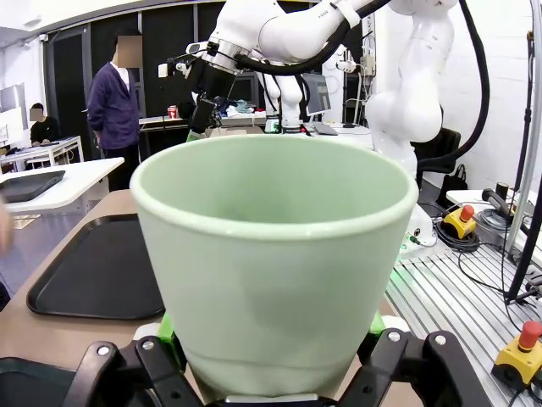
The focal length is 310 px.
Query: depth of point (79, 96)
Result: 4.16 m.
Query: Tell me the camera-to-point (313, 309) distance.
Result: 0.07 m.
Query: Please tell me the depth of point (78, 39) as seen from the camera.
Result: 3.81 m.
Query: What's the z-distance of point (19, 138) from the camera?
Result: 3.21 m.
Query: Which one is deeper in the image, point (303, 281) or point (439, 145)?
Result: Point (439, 145).
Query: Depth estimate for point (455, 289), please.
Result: 0.60 m.
